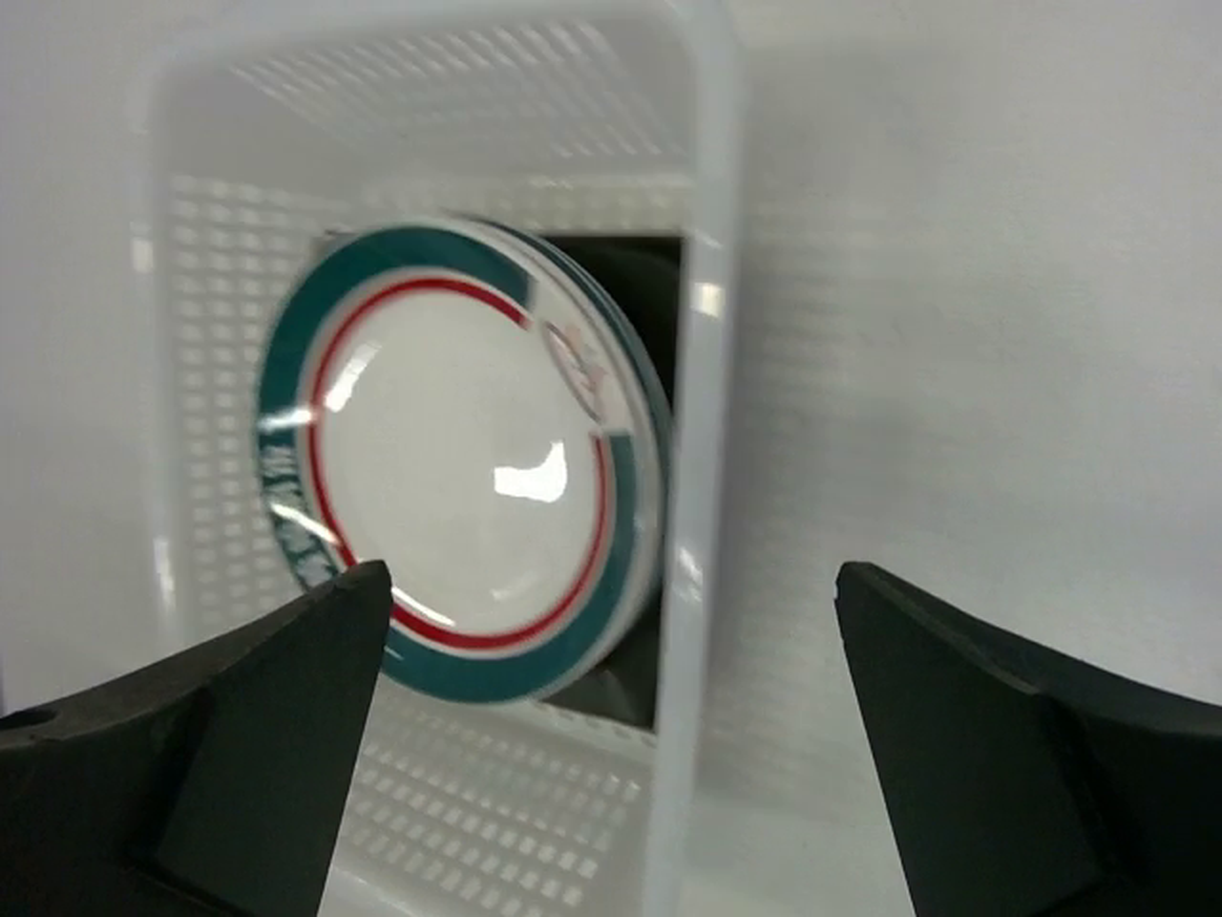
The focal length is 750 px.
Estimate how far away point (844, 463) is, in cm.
29.6
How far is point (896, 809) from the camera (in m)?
0.119
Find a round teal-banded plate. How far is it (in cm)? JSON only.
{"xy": [461, 425], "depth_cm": 31.5}
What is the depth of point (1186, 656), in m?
0.254
